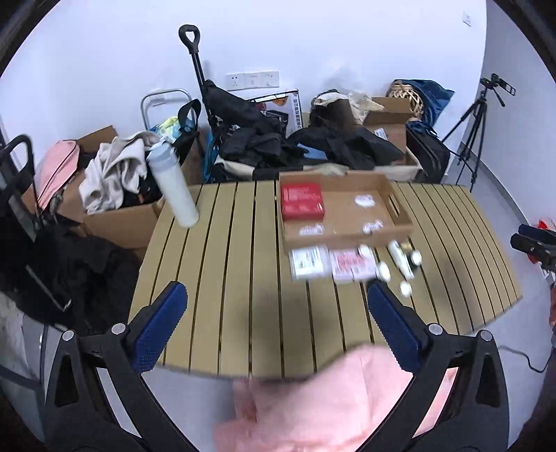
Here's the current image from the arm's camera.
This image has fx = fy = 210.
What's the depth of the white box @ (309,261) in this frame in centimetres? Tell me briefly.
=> It's 41.2 cm away.
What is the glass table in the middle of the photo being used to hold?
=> The table is wooden, not glass; it holds a cardboard tray and small items.
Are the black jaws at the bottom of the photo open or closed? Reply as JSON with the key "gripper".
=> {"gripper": "open"}
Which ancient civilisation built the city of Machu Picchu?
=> The Inca
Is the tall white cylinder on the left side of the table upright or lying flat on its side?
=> It is standing upright, leaning slightly.
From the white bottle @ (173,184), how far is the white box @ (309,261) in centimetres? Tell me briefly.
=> It's about 33.1 cm.
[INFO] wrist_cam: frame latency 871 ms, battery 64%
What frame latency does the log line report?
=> The log line reports a frame latency of 871 ms.
